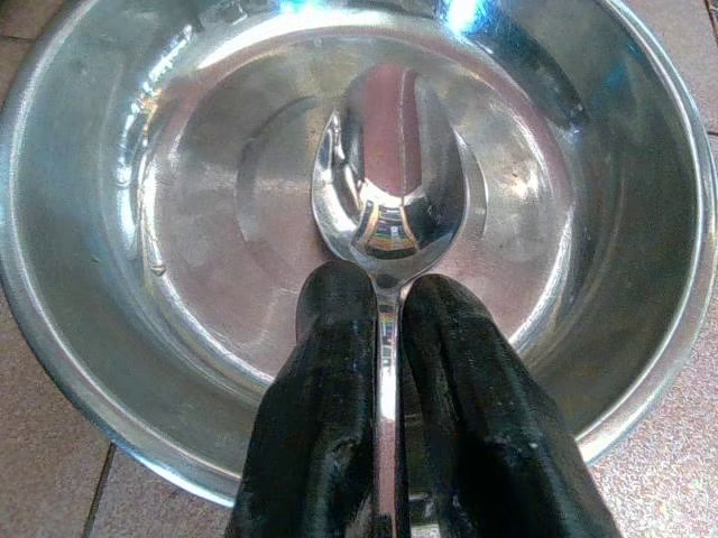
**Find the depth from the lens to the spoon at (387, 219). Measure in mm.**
124 millimeters

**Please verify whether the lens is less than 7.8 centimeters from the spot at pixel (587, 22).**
no

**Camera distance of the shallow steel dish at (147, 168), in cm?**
13.8 centimeters

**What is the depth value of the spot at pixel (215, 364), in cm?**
12.1 centimeters

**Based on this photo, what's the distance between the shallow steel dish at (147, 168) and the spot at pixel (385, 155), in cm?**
7.3 centimeters

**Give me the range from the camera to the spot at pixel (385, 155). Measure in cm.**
12.8 centimeters

